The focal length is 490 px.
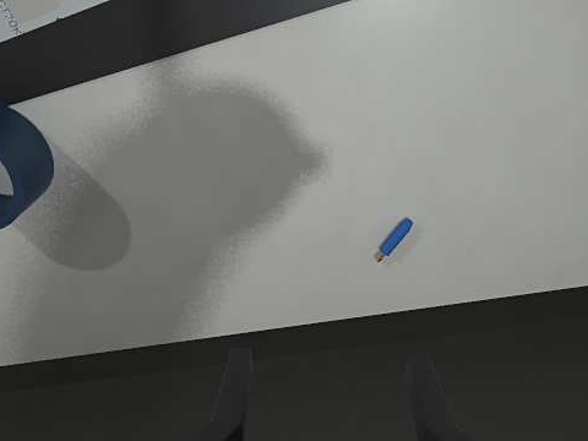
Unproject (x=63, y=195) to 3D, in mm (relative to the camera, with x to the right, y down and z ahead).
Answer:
(-199, -22, 427)

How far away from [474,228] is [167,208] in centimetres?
26.6

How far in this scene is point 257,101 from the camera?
1.234 feet

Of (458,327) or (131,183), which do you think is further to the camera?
(458,327)

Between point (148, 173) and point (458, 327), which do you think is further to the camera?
point (458, 327)

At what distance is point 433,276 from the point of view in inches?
17.69

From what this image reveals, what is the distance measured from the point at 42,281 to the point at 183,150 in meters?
0.206

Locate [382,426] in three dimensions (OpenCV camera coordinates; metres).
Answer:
(0.084, 0.196, 0.467)

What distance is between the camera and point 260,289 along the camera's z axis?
1.535ft

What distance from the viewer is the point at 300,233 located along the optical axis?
43.4 centimetres

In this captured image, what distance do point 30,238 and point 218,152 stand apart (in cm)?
20.1

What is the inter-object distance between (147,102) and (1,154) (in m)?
0.109

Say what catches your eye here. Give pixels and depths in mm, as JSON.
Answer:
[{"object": "plug", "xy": [395, 239], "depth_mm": 420}]

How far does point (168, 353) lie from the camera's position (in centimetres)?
62.7

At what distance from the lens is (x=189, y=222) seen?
17.09 inches

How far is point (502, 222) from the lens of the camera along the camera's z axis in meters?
0.417

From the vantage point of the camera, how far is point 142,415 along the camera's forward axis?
0.547m
